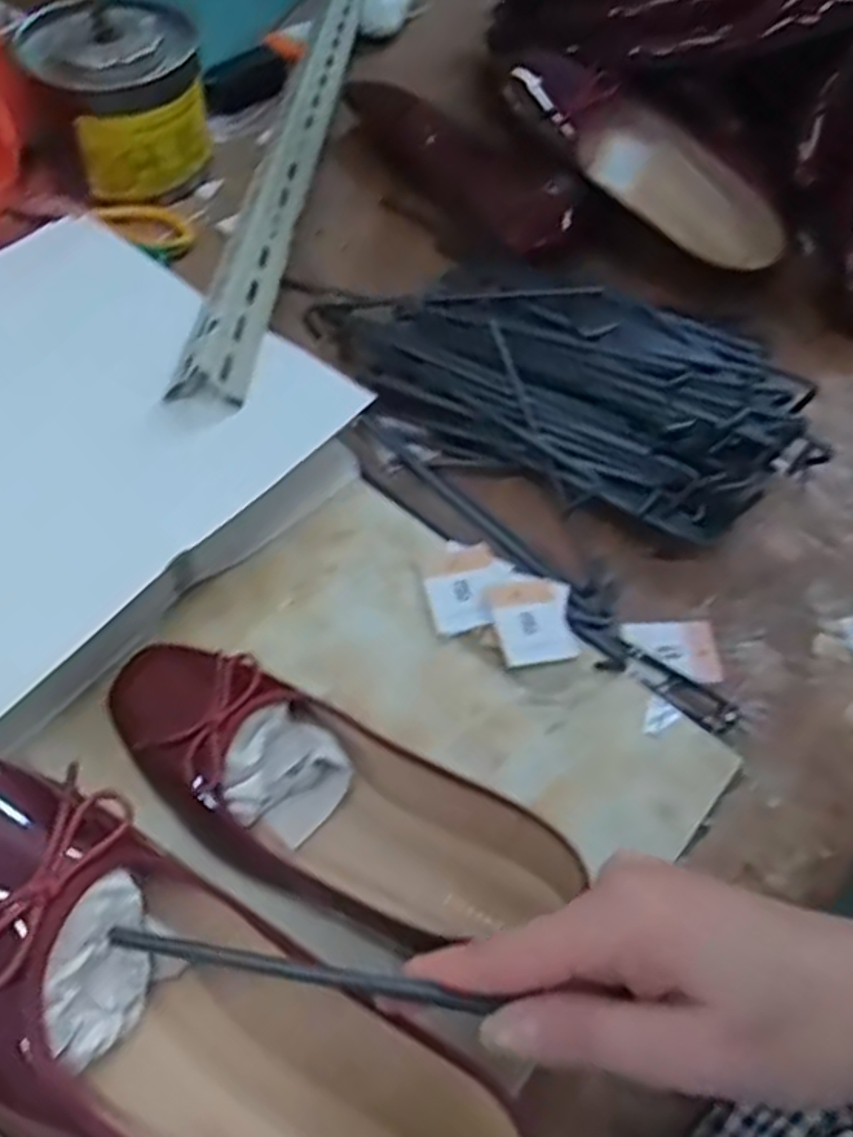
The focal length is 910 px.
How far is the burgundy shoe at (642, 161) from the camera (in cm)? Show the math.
Edge pixels: (508, 61), (782, 259)
Actual size across the view ≈ 26.3 cm
Apparent size = √((782 − 508)² + (259 − 61)²) = 338 px
Depth = focal length × actual size ÷ apparent size = 910 × 26.3 ÷ 338 = 70.8 cm
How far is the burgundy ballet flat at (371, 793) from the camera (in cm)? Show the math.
Edge pixels: (122, 666), (563, 906)
Actual size across the view ≈ 24.4 cm
Apparent size = √((563 − 122)² + (906 − 666)²) = 502 px
Depth = focal length × actual size ÷ apparent size = 910 × 24.4 ÷ 502 = 44.2 cm
